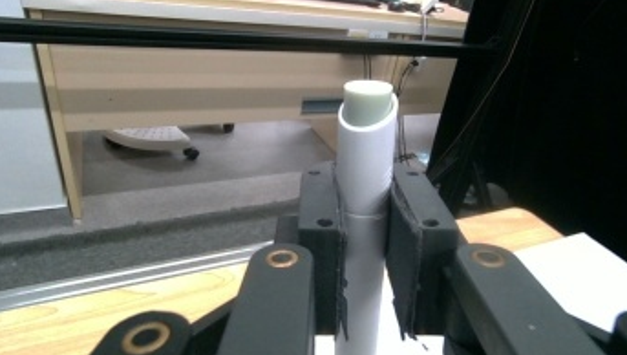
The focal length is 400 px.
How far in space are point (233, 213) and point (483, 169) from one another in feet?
3.269

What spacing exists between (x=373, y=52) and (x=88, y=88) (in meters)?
0.827

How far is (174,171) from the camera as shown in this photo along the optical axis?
166.4 centimetres

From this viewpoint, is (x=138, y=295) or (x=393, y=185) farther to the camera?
(x=138, y=295)

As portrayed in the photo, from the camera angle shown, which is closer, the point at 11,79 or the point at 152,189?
the point at 11,79

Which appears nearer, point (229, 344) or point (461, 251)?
point (229, 344)

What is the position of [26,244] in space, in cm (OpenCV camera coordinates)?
(-87.5, 20.3, 121.3)

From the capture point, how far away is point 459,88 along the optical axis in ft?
4.573

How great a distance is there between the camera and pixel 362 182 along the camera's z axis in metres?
0.094

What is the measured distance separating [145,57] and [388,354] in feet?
3.653

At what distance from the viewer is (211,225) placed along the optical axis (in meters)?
1.407

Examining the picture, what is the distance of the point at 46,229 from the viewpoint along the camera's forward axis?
1.266 m

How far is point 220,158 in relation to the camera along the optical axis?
1.804m

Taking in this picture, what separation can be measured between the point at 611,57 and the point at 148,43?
4.356ft

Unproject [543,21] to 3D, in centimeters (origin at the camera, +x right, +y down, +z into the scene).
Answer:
(75.3, -51.2, 127.5)

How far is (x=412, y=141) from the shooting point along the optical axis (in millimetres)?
2013

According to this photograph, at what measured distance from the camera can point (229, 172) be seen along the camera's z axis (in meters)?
1.707
